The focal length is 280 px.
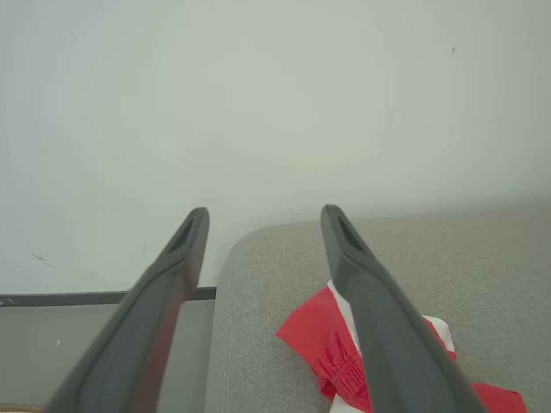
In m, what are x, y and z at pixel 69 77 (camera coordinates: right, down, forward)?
(-0.294, -0.186, 0.371)

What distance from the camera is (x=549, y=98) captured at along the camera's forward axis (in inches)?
16.88

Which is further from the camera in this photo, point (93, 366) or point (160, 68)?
point (160, 68)

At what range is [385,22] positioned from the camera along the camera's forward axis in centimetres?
37.1

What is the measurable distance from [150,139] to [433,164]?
46.3cm

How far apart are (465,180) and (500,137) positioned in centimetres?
8.3

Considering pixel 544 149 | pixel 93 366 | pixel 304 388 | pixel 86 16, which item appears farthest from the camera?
pixel 544 149

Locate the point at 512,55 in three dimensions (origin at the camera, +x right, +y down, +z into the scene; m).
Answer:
(0.324, -0.207, 0.395)

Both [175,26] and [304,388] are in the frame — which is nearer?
[304,388]

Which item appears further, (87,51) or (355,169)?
(355,169)

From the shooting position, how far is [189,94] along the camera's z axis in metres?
0.401

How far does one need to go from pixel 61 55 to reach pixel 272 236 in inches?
15.23

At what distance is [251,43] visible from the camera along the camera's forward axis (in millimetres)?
376

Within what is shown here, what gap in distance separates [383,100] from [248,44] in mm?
212

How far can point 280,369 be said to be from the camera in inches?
9.79

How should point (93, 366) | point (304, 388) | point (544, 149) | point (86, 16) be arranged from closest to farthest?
point (93, 366) → point (304, 388) → point (86, 16) → point (544, 149)

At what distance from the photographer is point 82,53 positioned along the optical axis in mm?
358

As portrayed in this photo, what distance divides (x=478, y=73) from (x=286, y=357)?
0.453 metres

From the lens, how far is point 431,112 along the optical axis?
44.1 cm

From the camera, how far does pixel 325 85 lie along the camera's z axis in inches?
16.21

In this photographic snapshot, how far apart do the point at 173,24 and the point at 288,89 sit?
0.176 m

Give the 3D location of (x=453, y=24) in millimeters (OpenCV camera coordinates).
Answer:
(232, -237, 375)

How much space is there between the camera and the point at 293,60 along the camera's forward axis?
39.2 cm
